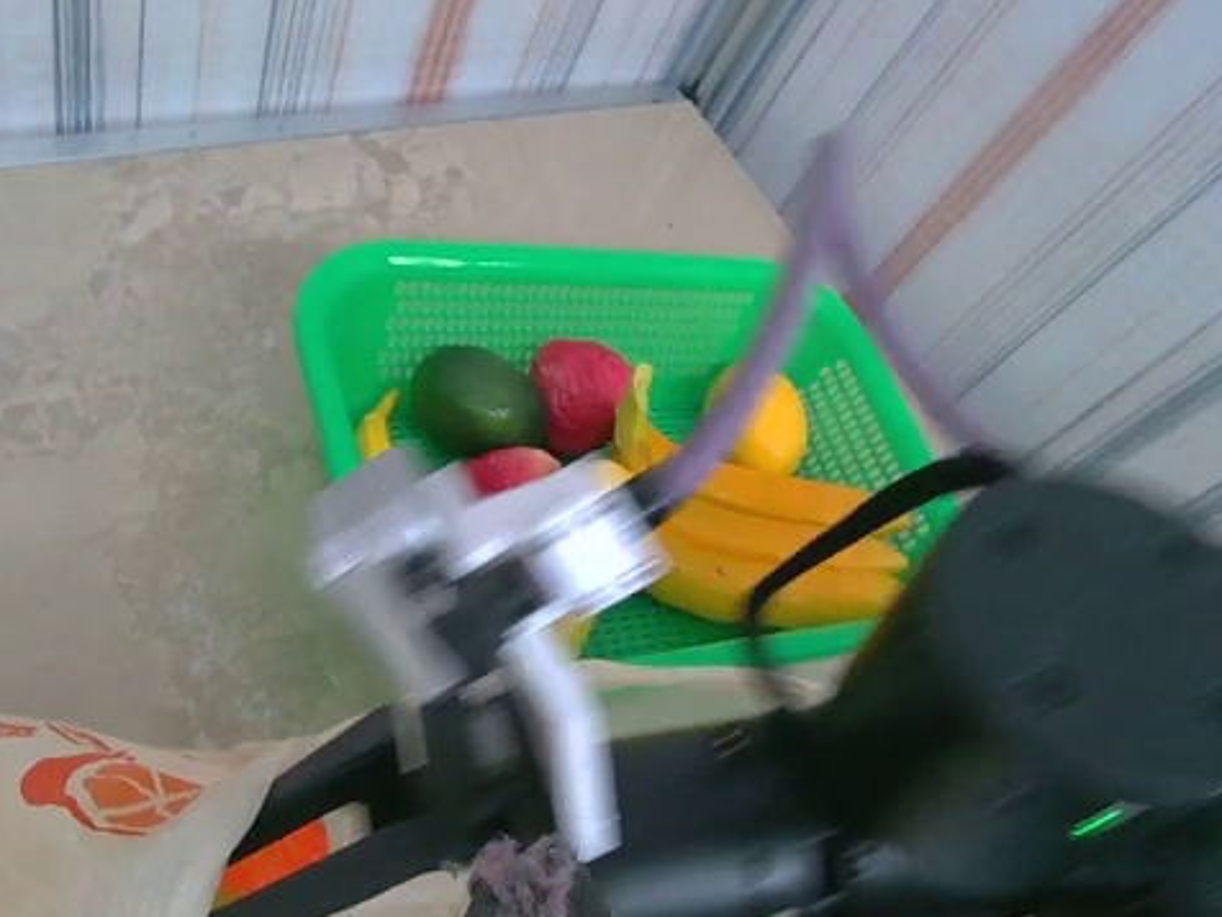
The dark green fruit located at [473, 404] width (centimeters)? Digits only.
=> 7.2
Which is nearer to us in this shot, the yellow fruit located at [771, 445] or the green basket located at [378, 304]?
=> green basket
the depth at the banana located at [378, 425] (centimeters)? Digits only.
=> 56.0
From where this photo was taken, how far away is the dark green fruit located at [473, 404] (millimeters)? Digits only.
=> 555
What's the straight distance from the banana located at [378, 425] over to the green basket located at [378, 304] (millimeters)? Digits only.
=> 66
